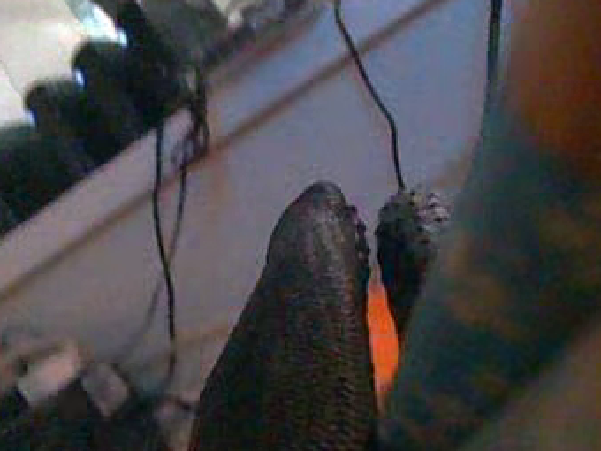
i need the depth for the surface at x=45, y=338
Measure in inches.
Approximately 25.7 inches.

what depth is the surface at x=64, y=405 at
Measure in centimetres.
55.0 centimetres from the camera.

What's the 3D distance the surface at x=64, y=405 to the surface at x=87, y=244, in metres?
Best guess: 0.132 metres.

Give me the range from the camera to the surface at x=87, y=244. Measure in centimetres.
Maybe 60.9 centimetres.

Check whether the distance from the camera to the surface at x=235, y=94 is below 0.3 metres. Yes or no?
No.

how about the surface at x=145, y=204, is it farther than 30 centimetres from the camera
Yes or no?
Yes.

